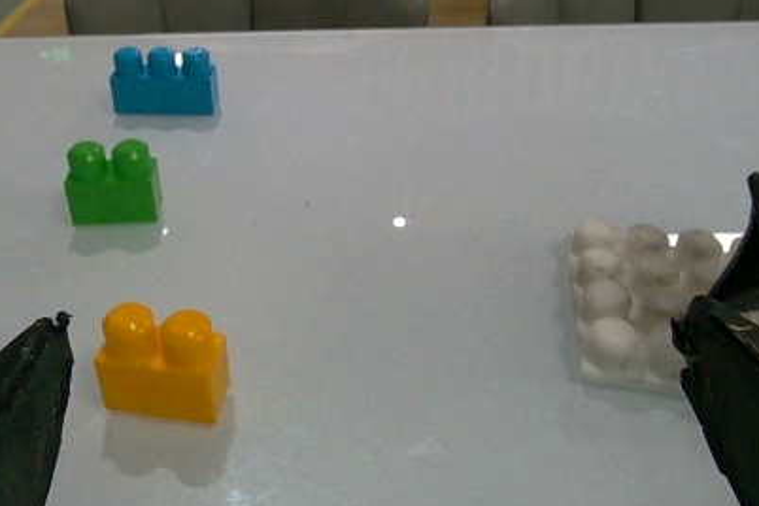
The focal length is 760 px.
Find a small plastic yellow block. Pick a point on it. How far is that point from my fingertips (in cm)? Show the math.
Where the fingertips would meet: pixel (353, 306), depth ≈ 10.2 cm
Small plastic yellow block: pixel (167, 371), depth ≈ 38.4 cm
Ahead = object depth - fingertip depth = 38.4 - 10.2 = 28.2 cm
Right of the fingertips ≈ -7.0 cm
Down from the fingertips ≈ 9.2 cm
Distance = √(ahead² + right² + down²) = √(28.2² + (-7.0)² + 9.2²) = 30.5 cm
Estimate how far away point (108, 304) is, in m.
0.485
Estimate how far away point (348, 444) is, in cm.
38.8
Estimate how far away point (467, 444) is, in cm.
38.6
